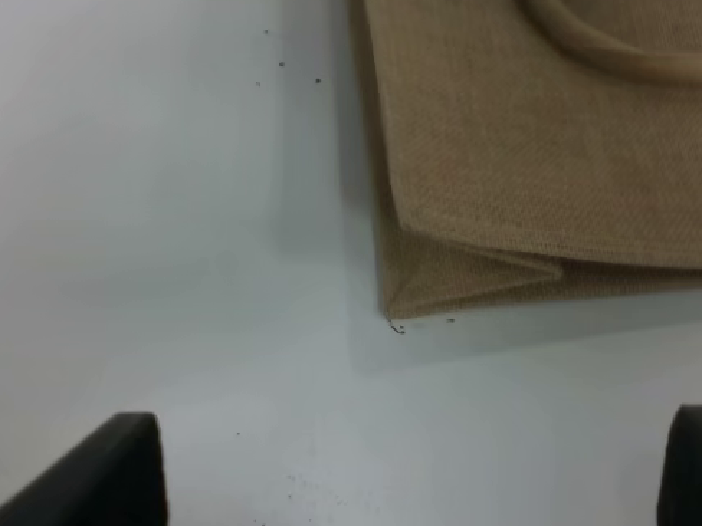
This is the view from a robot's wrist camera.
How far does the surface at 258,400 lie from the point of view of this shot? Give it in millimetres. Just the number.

282

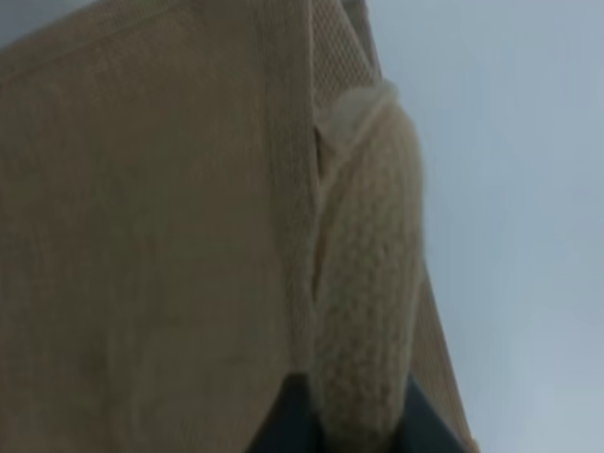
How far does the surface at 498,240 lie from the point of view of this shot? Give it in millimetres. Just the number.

341

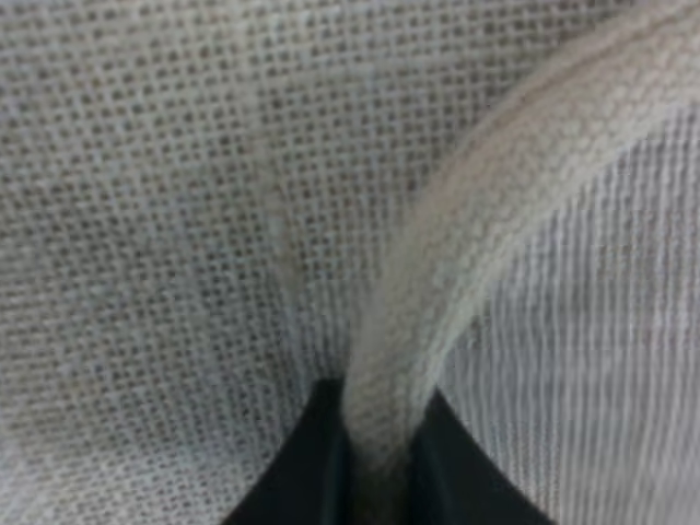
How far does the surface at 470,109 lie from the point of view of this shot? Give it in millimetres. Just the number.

100

